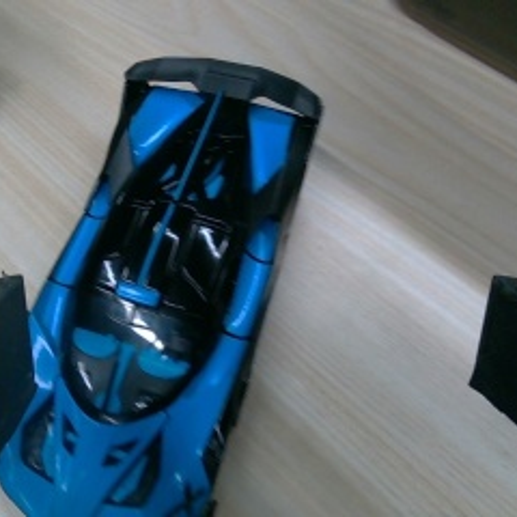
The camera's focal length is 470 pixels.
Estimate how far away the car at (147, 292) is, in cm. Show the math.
Real span ≈ 6.4 cm
Endpoints: (54, 267), (262, 324)
Span in the image = √((262 - 54)² + (324 - 267)²) = 216 px
Distance from the camera = focal length × real span / span in the image = 470 × 6.4 / 216 = 13.9 cm
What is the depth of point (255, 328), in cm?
13.2
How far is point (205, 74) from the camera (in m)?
0.157
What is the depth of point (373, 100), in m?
0.195
